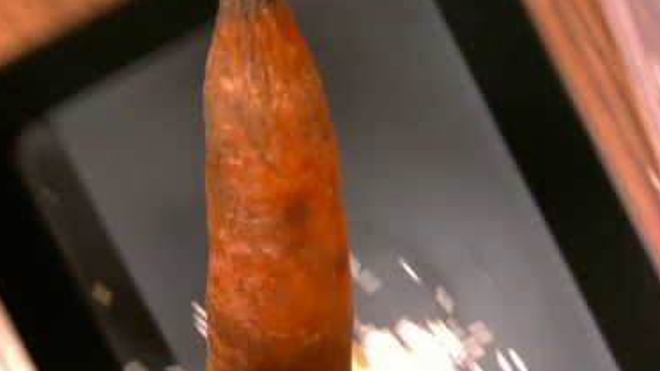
Question: Next: depth of the point at x=124, y=41 minus depth of the point at x=230, y=181.
Answer: 13.7 centimetres

Question: Tell me how far into the scene the point at x=41, y=228 sits, measured from the camera.
Answer: 21.0 centimetres

Question: What distance is there between the point at x=41, y=228 and the point at x=230, y=181?
Answer: 16.5 centimetres

Question: What depth would a depth sensor at the camera report for the point at x=460, y=318?
Answer: 21.8 centimetres

Question: How far is the point at x=537, y=142 from me, looking through this camera?
Answer: 22.2 centimetres

